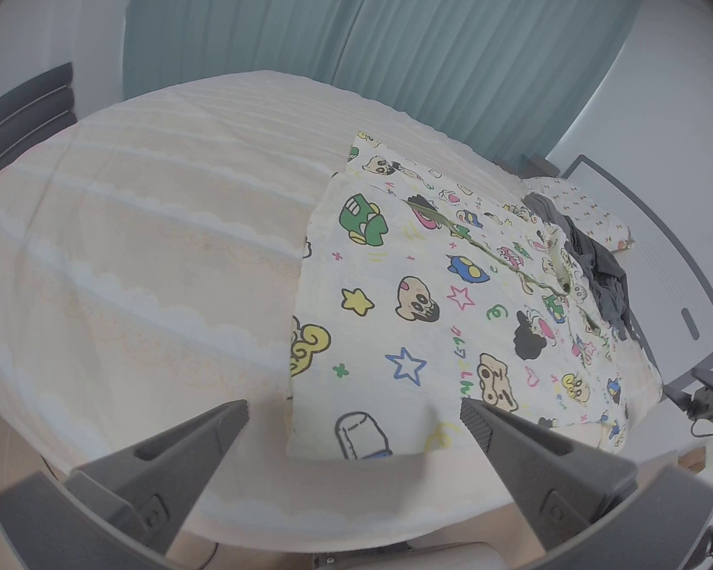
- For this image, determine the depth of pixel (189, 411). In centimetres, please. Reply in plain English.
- It's roughly 7.7 cm from the lens.
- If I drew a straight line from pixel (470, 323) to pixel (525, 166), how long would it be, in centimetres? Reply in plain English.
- ~204.4 cm
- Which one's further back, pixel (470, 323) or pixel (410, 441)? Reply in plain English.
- Farther: pixel (470, 323)
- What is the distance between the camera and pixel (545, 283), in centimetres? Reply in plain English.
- Maybe 29.4 cm.
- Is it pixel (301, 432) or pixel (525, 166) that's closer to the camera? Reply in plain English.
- Pixel (301, 432), by the look of it.
